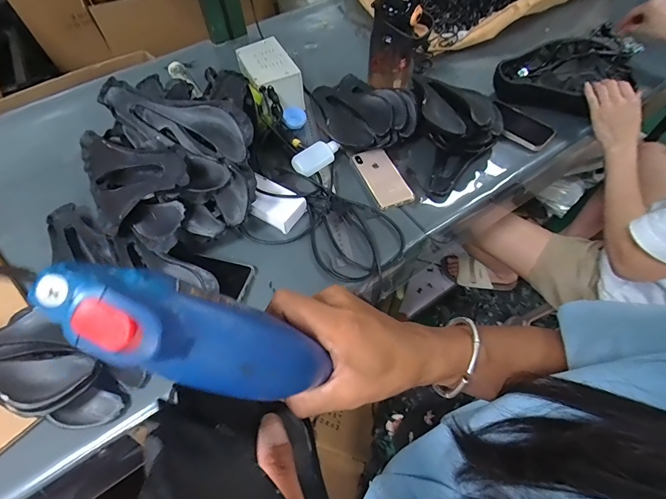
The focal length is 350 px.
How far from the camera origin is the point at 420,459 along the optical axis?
35.1 cm

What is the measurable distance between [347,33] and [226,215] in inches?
36.89

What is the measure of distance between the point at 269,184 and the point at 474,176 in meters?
0.414

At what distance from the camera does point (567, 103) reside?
0.715 metres

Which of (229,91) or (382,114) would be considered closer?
(229,91)

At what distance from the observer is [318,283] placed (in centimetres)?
57.2

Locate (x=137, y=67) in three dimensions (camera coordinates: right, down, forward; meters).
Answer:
(-0.515, -0.479, 0.936)

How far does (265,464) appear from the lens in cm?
19.7

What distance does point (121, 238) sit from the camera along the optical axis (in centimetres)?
57.1

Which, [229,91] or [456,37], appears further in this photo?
[456,37]

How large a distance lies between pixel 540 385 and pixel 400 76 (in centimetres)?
69.4

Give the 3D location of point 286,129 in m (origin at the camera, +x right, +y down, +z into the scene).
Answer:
(-0.092, -0.240, 0.708)

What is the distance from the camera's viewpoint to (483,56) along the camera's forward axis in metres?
0.858

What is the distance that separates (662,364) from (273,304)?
21.8 centimetres

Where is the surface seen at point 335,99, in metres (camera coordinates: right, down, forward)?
(0.006, -0.316, 0.748)

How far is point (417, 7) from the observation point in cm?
63.8

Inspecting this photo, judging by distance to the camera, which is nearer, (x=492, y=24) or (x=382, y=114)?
(x=382, y=114)

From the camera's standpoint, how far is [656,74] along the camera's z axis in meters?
0.776

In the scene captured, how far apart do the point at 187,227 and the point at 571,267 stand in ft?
2.678

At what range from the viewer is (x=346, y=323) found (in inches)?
8.00

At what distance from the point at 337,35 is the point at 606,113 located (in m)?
0.884

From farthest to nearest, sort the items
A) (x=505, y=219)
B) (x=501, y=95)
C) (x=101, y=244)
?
(x=505, y=219), (x=501, y=95), (x=101, y=244)

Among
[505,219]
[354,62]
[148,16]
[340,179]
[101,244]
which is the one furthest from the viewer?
[148,16]
